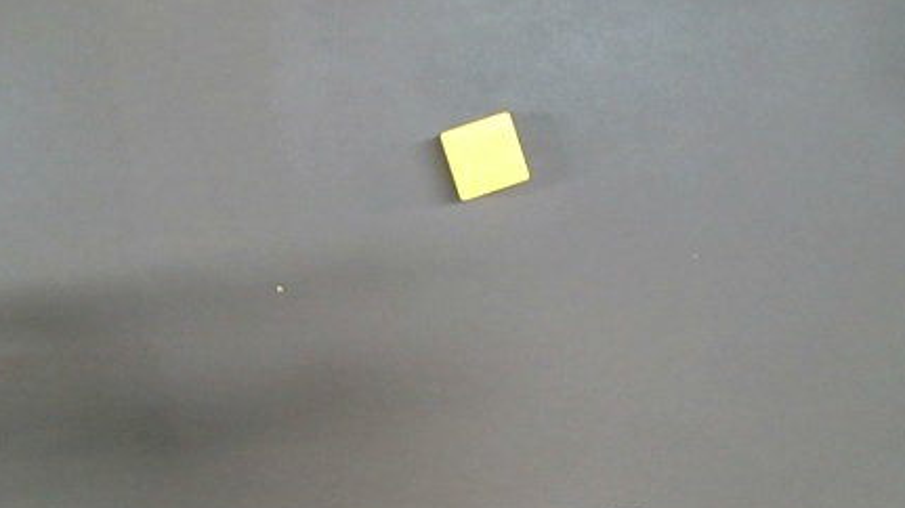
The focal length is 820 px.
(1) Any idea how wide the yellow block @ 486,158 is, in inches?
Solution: 2.1 inches
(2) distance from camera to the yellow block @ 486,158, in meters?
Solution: The depth is 0.552 meters.
